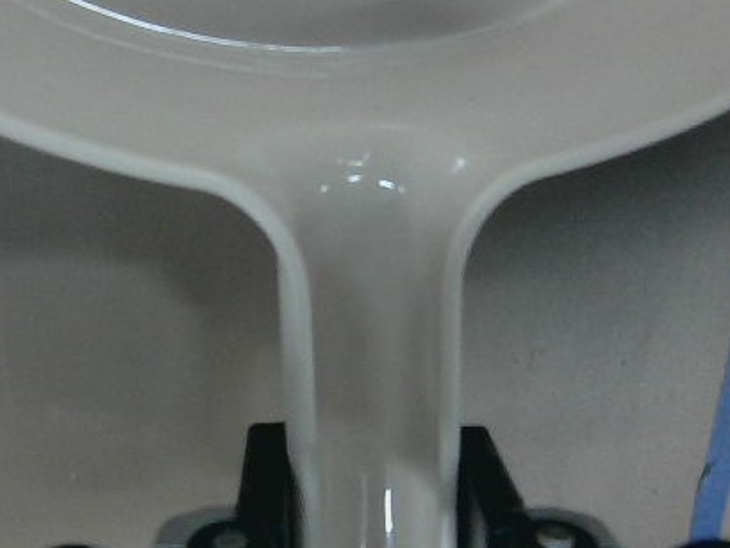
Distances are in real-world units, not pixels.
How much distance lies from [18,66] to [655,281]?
16.5cm

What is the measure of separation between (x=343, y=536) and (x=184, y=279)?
0.255ft

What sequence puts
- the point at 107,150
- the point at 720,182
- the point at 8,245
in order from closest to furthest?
the point at 107,150, the point at 8,245, the point at 720,182

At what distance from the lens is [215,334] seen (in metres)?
0.212

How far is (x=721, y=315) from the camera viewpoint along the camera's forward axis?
0.233 m

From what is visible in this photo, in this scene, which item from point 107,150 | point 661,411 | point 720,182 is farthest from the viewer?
point 661,411

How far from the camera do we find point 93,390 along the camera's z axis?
0.213 metres

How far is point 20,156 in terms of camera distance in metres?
0.188

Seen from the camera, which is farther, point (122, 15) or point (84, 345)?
point (84, 345)

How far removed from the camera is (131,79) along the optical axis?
0.568 feet

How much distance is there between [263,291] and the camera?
21.0 centimetres

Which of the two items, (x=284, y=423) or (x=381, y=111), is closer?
(x=284, y=423)

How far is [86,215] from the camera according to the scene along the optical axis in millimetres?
195

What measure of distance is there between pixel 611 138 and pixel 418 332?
5.0 cm

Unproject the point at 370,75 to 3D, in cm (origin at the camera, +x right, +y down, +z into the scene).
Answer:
(0.1, -4.6, 19.3)

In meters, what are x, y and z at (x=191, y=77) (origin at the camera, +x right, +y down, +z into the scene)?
(-0.038, -0.043, 0.182)

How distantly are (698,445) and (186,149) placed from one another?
0.178 meters

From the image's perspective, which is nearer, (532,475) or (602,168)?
(602,168)

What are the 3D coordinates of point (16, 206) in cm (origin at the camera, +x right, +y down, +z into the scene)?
(-8.2, -1.6, 19.2)

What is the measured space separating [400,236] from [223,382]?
0.080m

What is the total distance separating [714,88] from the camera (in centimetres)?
15.1

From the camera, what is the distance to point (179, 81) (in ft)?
0.588

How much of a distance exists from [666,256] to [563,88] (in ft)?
0.229
